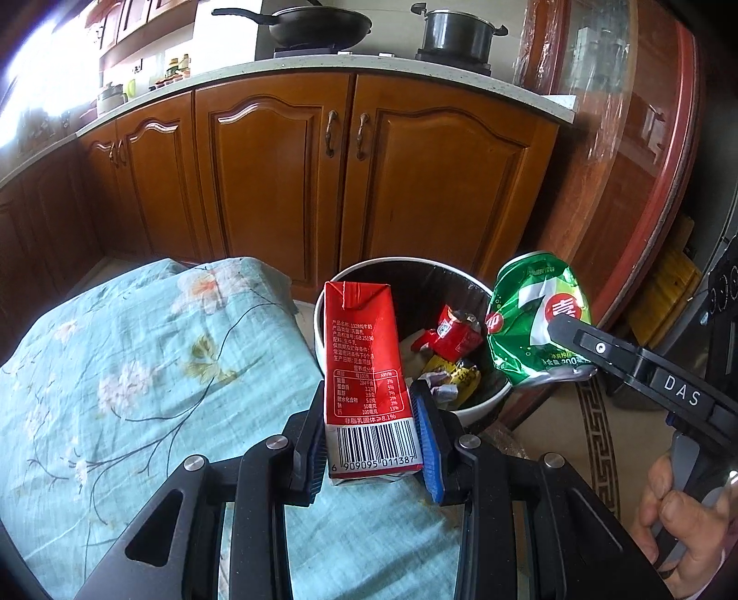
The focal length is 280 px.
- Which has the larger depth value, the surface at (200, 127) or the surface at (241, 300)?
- the surface at (200, 127)
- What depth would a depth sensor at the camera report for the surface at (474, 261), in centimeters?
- about 72.7 cm
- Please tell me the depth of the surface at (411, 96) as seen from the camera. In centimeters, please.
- about 46.9 cm
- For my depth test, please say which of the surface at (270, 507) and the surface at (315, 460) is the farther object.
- the surface at (315, 460)
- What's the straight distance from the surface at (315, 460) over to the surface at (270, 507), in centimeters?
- about 2.4 cm
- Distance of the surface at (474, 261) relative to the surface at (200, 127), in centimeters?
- about 81.6 cm
